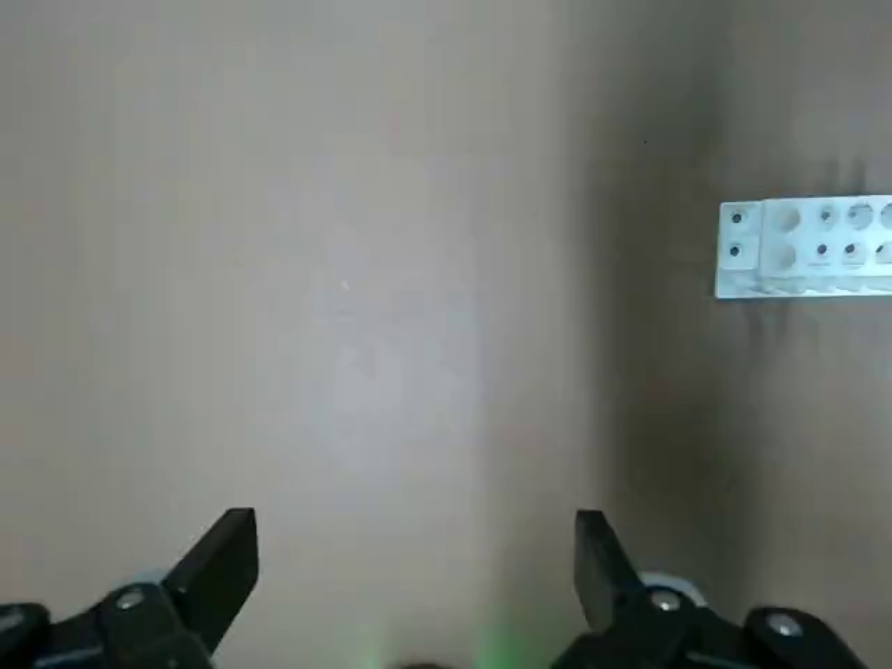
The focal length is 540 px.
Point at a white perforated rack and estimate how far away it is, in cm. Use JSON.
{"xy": [803, 247], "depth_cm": 51.7}
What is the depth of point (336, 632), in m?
0.703
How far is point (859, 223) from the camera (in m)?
0.493
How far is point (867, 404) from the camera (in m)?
0.592
